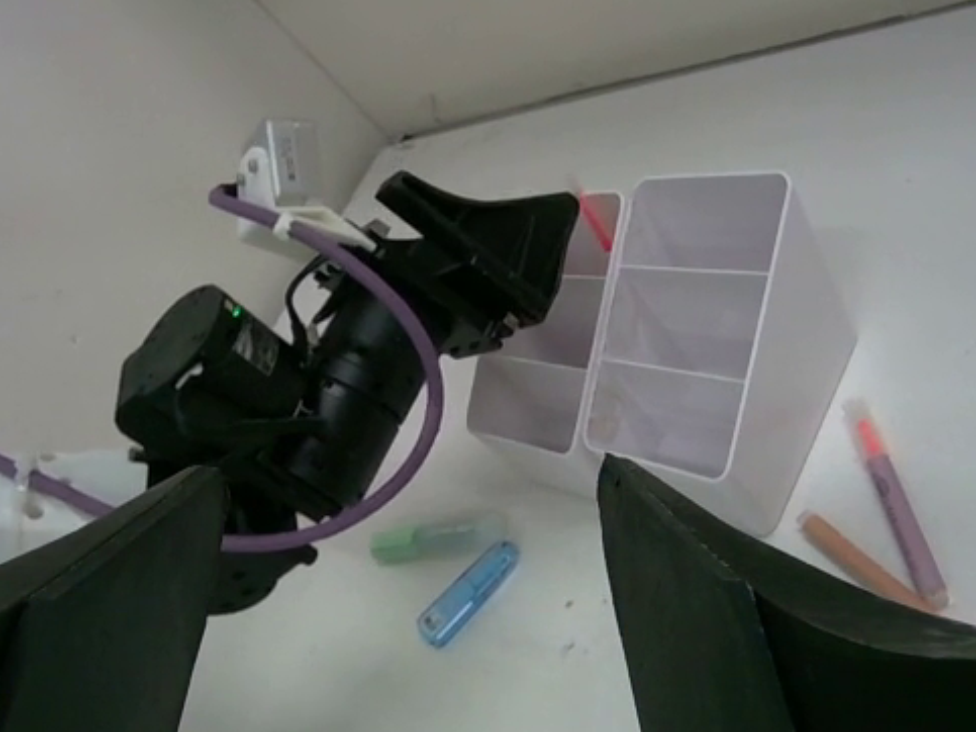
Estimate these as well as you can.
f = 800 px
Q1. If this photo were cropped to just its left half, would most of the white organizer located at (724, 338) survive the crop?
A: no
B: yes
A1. A

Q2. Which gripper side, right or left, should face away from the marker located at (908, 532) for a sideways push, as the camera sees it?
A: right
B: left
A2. B

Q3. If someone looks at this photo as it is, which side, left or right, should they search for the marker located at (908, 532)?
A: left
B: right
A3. B

